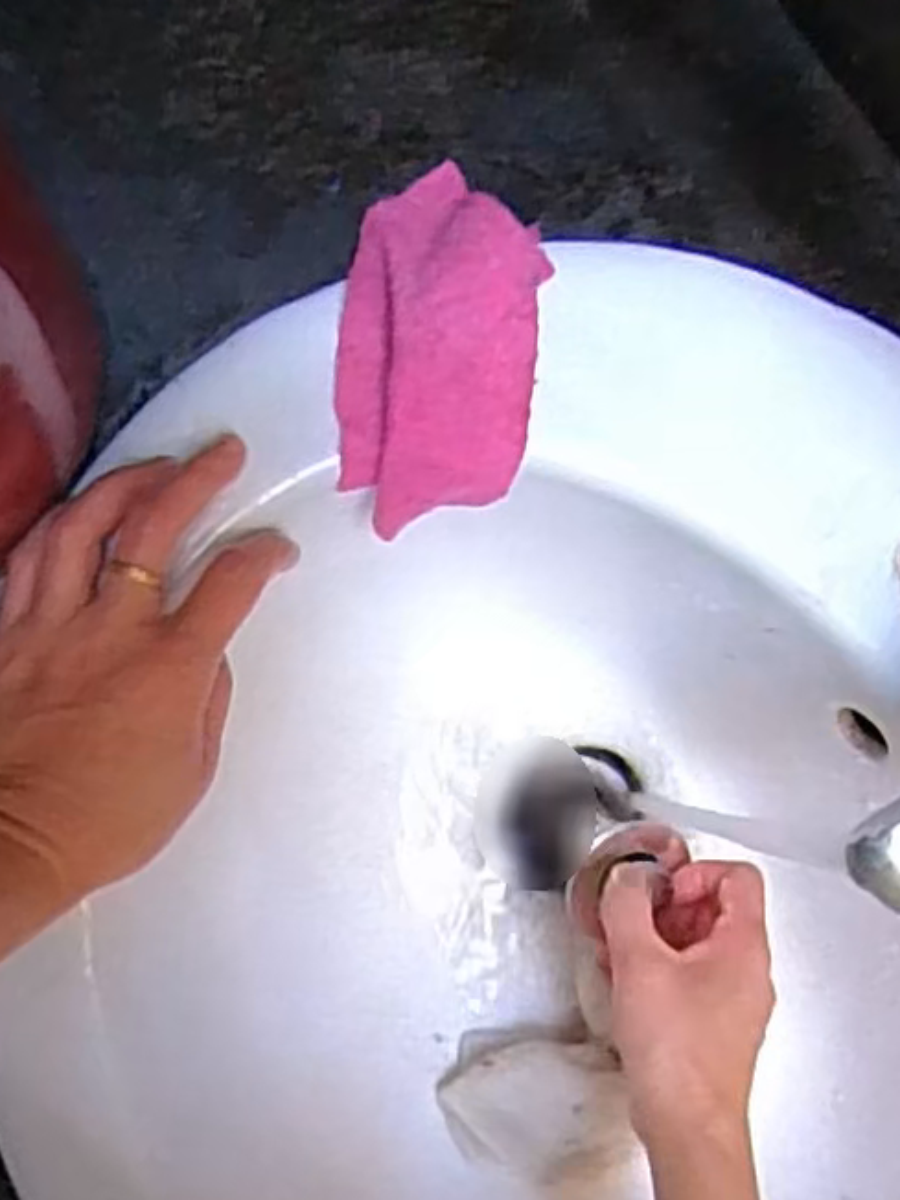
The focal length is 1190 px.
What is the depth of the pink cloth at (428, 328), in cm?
38.7
